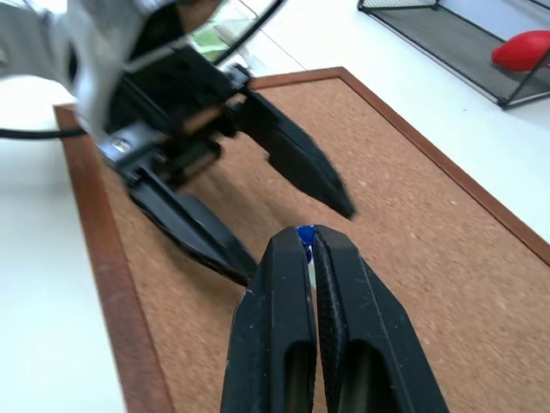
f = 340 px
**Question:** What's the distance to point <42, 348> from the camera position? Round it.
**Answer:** 16 cm

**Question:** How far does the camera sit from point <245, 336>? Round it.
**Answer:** 6 cm

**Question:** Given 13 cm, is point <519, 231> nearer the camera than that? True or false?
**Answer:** false

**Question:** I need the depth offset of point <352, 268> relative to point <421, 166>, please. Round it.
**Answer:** -21 cm

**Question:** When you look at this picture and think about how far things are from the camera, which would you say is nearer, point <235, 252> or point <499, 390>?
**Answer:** point <235, 252>

